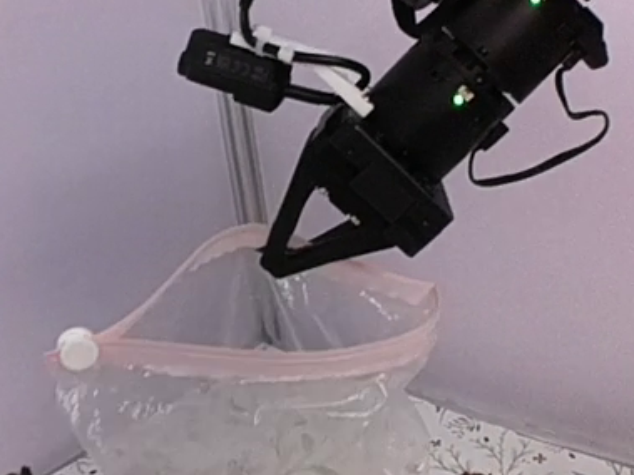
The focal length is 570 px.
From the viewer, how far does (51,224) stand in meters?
0.563

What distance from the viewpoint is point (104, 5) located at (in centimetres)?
57.0

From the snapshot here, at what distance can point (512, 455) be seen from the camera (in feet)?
1.811

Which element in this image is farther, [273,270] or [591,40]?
[273,270]

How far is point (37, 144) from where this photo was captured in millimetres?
535

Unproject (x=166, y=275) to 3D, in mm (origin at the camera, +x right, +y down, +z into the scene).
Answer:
(-190, 48, 702)

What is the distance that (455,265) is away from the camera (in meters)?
0.632

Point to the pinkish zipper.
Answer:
[265, 358]

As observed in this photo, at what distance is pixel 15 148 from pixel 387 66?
1.323ft

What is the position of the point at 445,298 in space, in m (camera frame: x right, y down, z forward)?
(0.151, 0.071, 0.653)

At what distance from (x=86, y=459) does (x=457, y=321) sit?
46.3cm

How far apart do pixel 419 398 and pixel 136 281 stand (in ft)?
1.214

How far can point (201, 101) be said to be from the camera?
706mm

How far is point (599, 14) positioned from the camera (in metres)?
0.444

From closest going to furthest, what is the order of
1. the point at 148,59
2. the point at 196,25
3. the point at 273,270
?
the point at 273,270 < the point at 148,59 < the point at 196,25

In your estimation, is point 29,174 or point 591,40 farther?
point 29,174

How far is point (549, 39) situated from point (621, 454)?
49.3 centimetres

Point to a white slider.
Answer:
(76, 348)

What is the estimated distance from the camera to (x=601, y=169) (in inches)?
19.55
